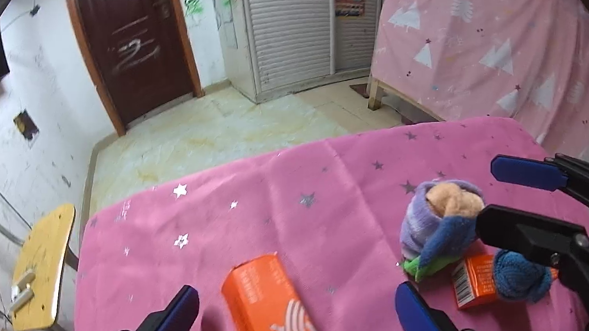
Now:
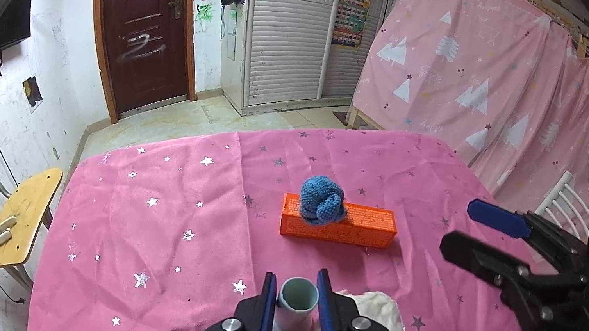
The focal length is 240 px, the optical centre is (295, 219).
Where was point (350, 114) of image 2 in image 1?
[371, 86]
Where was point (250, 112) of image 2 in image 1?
[264, 99]
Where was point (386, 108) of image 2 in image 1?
[408, 76]
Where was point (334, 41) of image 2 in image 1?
[338, 13]
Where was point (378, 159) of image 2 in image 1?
hidden
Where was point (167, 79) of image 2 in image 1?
[169, 80]
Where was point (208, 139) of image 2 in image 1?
[286, 157]
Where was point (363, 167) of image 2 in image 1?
[487, 178]
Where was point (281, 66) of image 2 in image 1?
[288, 46]
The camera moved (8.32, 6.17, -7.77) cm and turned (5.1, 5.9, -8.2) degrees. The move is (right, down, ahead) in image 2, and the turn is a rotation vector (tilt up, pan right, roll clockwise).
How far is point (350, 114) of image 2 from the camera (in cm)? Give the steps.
Same point in image 1: (371, 86)
Lens distortion: too large to triangulate
Depth: about 167.4 cm
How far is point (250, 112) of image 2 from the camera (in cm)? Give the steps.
Same point in image 1: (264, 99)
Lens distortion: too large to triangulate
Depth: about 184.5 cm
